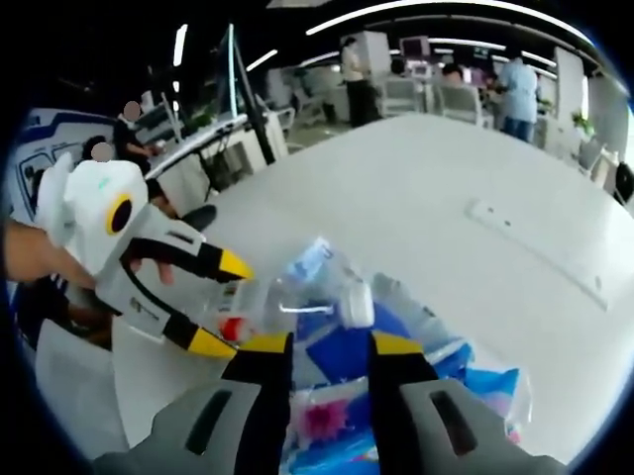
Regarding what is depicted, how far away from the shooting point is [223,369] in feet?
0.512

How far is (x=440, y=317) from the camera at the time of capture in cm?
15.8

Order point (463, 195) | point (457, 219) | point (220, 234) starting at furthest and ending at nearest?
point (220, 234)
point (463, 195)
point (457, 219)

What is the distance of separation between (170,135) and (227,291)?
468.5 cm

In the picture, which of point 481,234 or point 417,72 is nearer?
point 481,234

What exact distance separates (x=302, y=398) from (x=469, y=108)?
2358 mm

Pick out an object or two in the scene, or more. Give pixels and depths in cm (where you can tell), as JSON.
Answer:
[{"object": "bottle", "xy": [297, 292]}, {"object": "blue packs", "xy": [347, 366], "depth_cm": 13.6}]

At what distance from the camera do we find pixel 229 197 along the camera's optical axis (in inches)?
16.43

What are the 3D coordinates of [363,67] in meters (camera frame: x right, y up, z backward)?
(0.538, 2.602, -2.322)

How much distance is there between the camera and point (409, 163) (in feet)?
1.209

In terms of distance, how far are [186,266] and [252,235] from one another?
14.8 cm

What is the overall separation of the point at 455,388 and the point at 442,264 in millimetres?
170

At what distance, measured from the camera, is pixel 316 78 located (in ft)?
11.417

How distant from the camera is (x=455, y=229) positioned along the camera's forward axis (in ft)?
0.744

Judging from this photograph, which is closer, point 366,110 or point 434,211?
point 434,211

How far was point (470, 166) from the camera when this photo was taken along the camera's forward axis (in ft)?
1.079

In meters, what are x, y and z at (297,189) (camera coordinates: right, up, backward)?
(-0.053, 0.093, -0.370)

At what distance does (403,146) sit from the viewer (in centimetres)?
43.7
